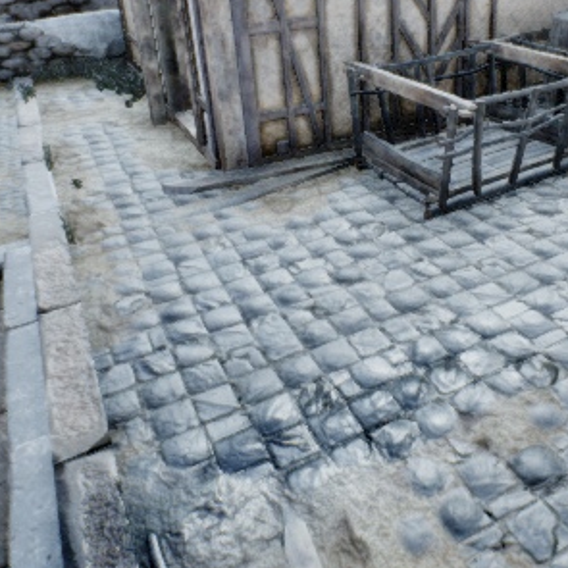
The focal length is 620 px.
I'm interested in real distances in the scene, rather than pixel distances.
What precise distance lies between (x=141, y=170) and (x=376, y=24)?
9.82 feet

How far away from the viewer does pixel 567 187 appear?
18.2 ft

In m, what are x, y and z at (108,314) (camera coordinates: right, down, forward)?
(-1.20, 0.16, 4.63)

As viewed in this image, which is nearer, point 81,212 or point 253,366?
point 253,366

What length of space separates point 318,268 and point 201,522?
2.14m

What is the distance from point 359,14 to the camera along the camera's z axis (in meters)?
5.97

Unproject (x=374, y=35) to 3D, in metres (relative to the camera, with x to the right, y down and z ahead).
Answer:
(0.97, -2.67, 6.18)

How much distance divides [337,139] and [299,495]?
434 cm

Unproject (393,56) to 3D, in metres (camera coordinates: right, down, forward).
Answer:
(1.21, -2.51, 6.36)

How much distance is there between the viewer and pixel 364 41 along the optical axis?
6134 millimetres

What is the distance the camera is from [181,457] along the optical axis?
3510 millimetres

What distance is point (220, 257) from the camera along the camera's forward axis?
512 cm

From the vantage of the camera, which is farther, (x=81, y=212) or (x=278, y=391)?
(x=81, y=212)

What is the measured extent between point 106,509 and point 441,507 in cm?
156

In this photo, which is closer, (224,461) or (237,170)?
(224,461)

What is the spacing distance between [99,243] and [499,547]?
155 inches

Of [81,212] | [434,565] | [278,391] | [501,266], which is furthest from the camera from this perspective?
[81,212]

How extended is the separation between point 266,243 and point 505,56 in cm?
338

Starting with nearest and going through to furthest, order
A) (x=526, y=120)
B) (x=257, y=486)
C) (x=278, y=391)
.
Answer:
(x=257, y=486), (x=278, y=391), (x=526, y=120)

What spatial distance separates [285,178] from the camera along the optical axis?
243 inches

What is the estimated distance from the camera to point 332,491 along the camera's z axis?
10.5ft

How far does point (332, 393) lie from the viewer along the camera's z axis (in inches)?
147

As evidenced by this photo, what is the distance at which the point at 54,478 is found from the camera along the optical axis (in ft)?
11.3
